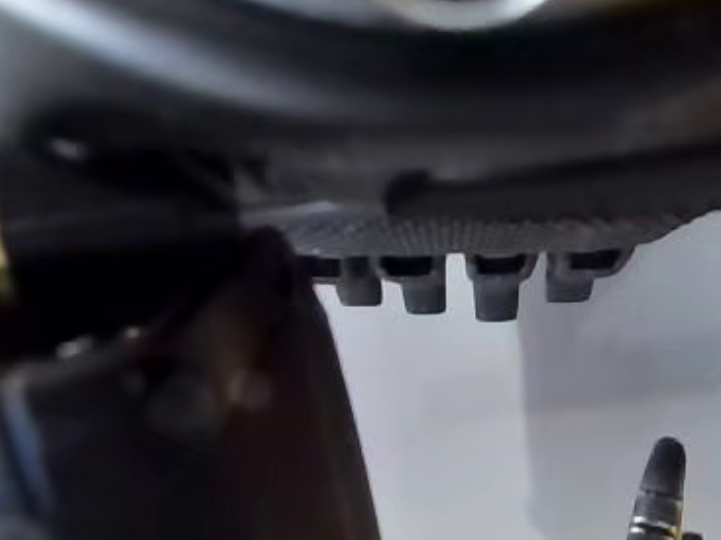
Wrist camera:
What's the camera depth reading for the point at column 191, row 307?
5.3 centimetres

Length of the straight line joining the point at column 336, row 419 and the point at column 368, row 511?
2.1 centimetres

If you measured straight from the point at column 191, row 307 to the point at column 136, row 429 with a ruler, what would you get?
1.1 centimetres

